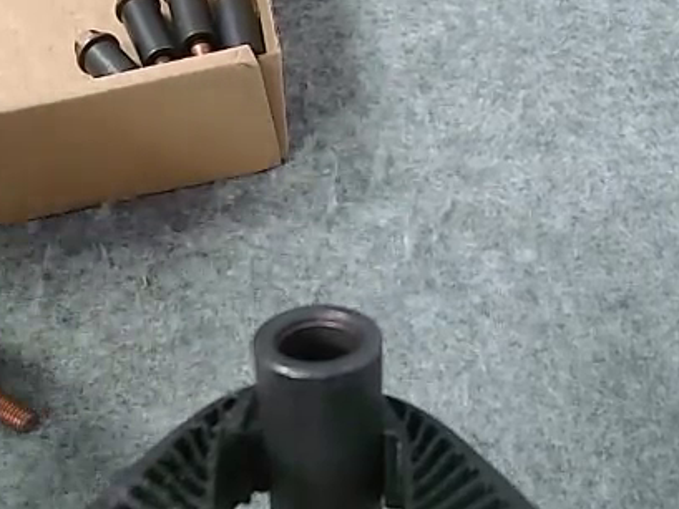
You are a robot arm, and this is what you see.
Which object, the sleeve at (319, 378) or the spot at pixel (48, 103), has more distance to the camera?
a. the sleeve at (319, 378) b. the spot at pixel (48, 103)
-> b
Can you tell how far the spot at pixel (253, 100) is from the camera?
a. 111 millimetres b. 173 millimetres c. 269 millimetres
-> c
Next, the distance between the sleeve at (319, 378) and the spot at pixel (639, 145).
a. 229 millimetres b. 349 millimetres
-> a
Guess how far the spot at pixel (548, 193) is from the lens.
a. 721 millimetres b. 182 millimetres c. 288 millimetres d. 456 millimetres
-> c
